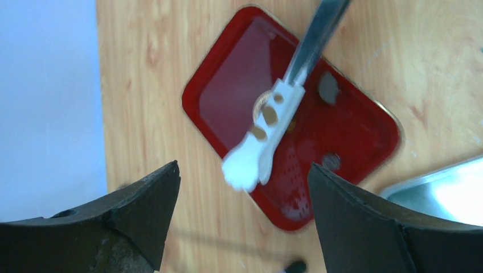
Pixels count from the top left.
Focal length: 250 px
end effector lateral offset to the glossy red tray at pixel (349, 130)	right 10.7 cm
the glossy red tray depth (from camera)	25.1 cm
